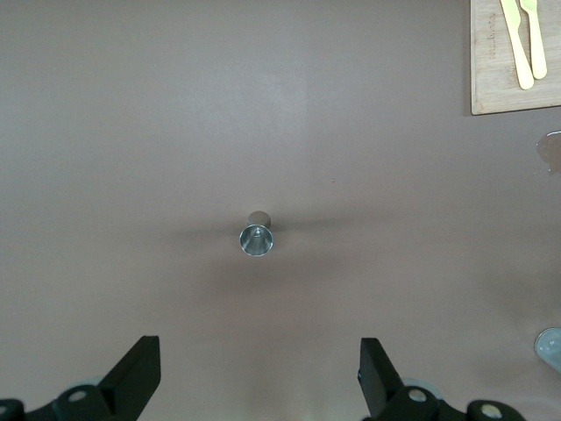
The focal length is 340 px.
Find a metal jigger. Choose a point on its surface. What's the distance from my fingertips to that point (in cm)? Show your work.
Where the fingertips would meet: pixel (262, 342), depth ≈ 16.4 cm
Metal jigger: pixel (256, 239), depth ≈ 49.7 cm
Forward = object depth − fingertip depth = 49.7 − 16.4 = 33.3 cm
Right of the fingertips ≈ -2.9 cm
Down from the fingertips ≈ -2.6 cm
Straight-line distance = √(forward² + right² + down²) = √(33.3² + (-2.9)² + (-2.6)²) = 33.5 cm
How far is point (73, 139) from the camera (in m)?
0.559
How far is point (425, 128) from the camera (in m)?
0.579
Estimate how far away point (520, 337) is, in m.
0.668
